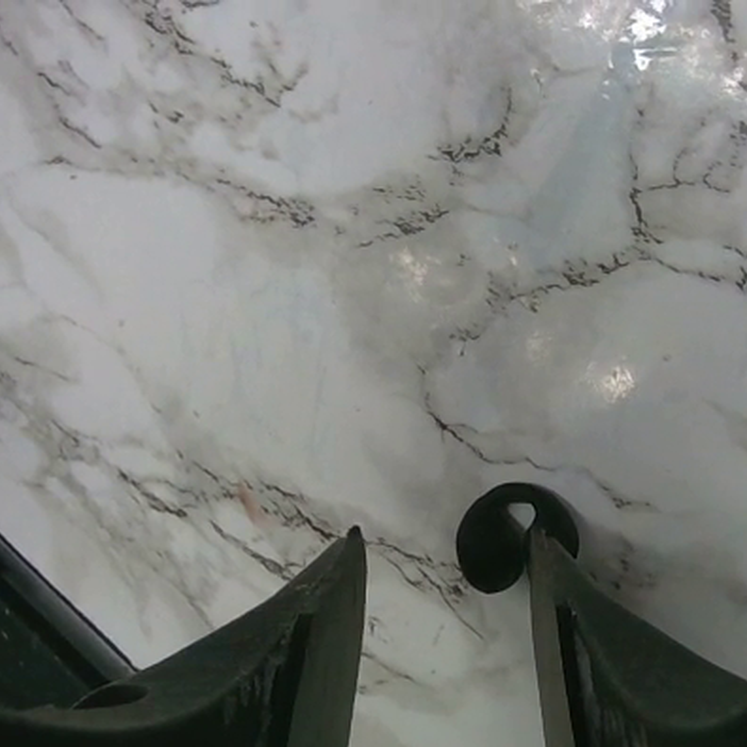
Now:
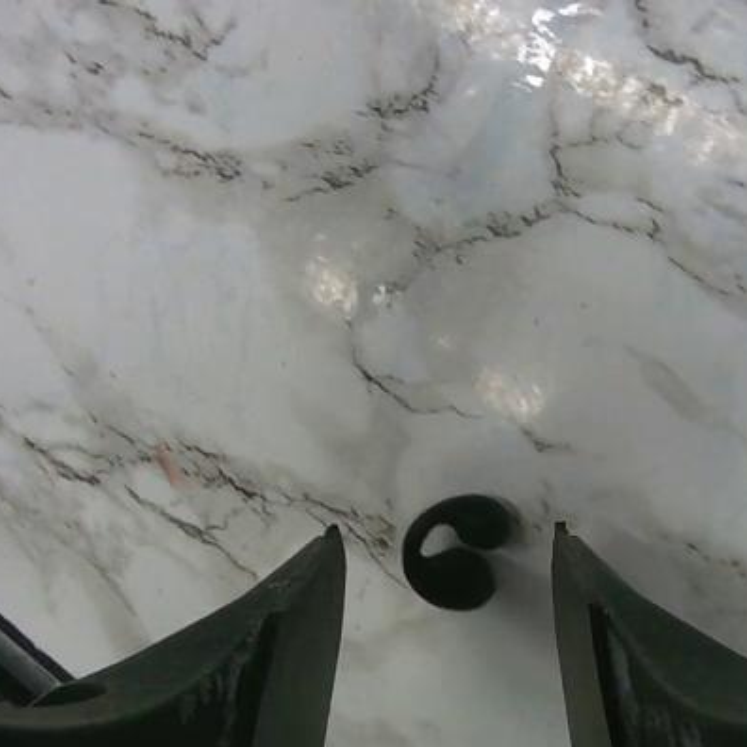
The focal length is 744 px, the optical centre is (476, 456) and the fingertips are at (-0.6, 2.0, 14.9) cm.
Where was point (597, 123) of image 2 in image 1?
[680, 165]
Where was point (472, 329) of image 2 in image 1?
[547, 379]
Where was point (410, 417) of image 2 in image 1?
[484, 467]
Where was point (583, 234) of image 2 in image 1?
[665, 283]
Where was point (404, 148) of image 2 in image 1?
[476, 192]
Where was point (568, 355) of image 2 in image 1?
[649, 410]
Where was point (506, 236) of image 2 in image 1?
[582, 284]
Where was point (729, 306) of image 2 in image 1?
out of view
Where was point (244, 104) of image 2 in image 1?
[316, 150]
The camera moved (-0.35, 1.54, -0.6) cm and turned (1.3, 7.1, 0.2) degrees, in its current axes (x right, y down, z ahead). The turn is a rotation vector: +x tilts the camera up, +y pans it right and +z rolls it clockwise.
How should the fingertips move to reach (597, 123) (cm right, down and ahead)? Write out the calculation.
Same point in image 1: (680, 165)
Lens distortion: small
Without the rotation = (680, 165) rotated by (-1.3, -7.1, -0.2) degrees = (581, 191)
Disparity in y = 191 - 123 = 68 px
Pixels from centre = 191 - 456 = -265 px
Depth = (focal length · move down - pixels from centre · move ahead) / disparity = (744 · 1.54 - (-265) · (-0.6)) / 68 = (1145.76 - 159) / 68 = 986.76 / 68 = 14.5 cm
Right of the camera = (x - centre x) · depth / focal length = (597 - 476) · 14.5 / 744 = 2.4 cm
Down from the camera = (y - centre y) · depth / focal length = (123 - 456) · 14.5 / 744 = -6.5 cm
From the fingertips = (right, down, depth) - fingertips = (2.4, -6.5, 14.5) - (-0.6, 2.0, 14.9) = (3.0, -8.5, -0.4) cm
Between the fingers? no
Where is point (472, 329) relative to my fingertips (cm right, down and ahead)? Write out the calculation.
Same point in image 1: (547, 379)
Lens distortion: small
Without the rotation = (547, 379) rotated by (-1.3, -7.1, -0.2) degrees = (454, 396)
Disparity in y = 396 - 329 = 67 px
Pixels from centre = 396 - 456 = -60 px
Depth = (focal length · move down - pixels from centre · move ahead) / disparity = (744 · 1.54 - (-60) · (-0.6)) / 67 = (1145.76 - 36) / 67 = 1109.76 / 67 = 16.6 cm
Right of the camera = (x - centre x) · depth / focal length = (472 - 476) · 16.6 / 744 = -0.1 cm
Down from the camera = (y - centre y) · depth / focal length = (329 - 456) · 16.6 / 744 = -2.8 cm
From the fingertips = (right, down, depth) - fingertips = (-0.1, -2.8, 16.6) - (-0.6, 2.0, 14.9) = (0.5, -4.8, 1.7) cm
Between the fingers? no
